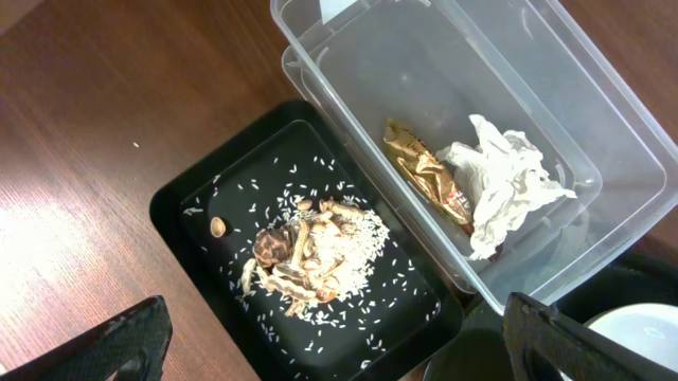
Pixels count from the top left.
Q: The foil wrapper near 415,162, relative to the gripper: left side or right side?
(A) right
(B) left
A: A
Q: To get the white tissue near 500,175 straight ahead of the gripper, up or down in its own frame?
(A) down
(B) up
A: A
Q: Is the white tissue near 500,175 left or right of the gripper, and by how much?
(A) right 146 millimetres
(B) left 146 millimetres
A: A
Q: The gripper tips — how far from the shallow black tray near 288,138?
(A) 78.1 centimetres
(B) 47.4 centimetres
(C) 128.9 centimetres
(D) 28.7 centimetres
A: D
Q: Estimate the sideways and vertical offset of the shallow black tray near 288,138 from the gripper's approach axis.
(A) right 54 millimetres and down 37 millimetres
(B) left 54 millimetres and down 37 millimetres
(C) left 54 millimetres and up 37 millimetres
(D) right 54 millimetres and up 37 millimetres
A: B
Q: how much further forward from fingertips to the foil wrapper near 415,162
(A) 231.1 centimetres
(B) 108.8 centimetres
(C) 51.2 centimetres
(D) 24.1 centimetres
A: D
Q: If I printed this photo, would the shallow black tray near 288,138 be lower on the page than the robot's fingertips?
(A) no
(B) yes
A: A
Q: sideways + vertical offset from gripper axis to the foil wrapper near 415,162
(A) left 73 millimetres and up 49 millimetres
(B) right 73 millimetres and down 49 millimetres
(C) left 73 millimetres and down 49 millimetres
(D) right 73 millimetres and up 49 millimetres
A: B
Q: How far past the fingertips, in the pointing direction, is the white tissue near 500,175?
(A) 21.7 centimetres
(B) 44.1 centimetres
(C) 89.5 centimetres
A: A
